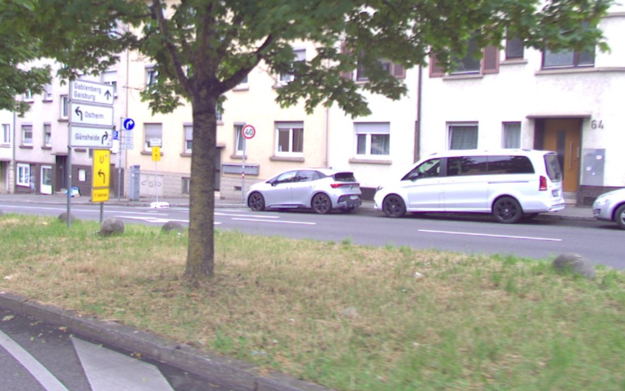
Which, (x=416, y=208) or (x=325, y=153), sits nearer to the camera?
(x=416, y=208)

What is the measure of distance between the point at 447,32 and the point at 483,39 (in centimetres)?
42

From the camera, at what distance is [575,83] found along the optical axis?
18032mm

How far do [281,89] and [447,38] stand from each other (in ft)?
7.42

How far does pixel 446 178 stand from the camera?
660 inches

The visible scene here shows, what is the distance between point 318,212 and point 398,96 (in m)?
12.0

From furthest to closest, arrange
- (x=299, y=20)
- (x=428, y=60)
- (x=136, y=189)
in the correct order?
(x=136, y=189) → (x=428, y=60) → (x=299, y=20)

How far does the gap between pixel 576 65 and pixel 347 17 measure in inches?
613

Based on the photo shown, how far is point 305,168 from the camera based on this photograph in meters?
20.0

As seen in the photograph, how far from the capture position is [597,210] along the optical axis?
49.0 ft

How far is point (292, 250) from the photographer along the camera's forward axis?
9.44 m

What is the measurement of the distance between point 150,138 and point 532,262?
1934cm

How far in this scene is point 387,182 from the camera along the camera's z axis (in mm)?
17896

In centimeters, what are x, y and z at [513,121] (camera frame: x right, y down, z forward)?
(633, -230, 1931)

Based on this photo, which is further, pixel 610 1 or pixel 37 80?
pixel 37 80

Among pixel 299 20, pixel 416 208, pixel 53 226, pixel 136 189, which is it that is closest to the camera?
pixel 299 20

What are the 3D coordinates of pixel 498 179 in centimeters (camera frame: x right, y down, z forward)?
(482, -43, 1598)

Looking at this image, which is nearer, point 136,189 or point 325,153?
point 325,153

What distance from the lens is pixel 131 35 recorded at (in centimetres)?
662

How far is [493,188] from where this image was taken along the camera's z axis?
16.0 meters

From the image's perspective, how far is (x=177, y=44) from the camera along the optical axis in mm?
6684

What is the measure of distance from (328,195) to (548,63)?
7.77m

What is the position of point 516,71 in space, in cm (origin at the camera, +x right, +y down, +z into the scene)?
(632, -378, 1890)
